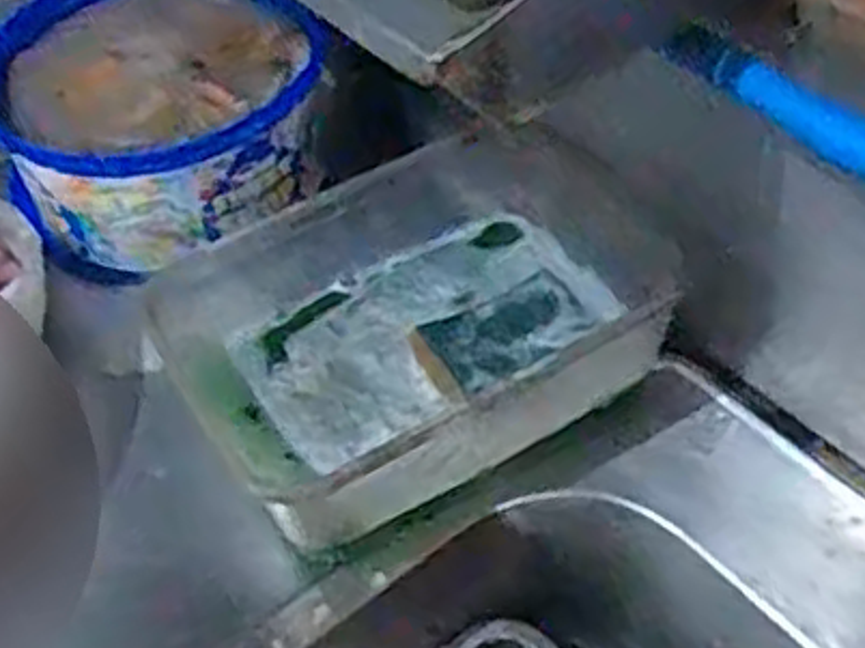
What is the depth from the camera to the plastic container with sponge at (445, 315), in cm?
68.2
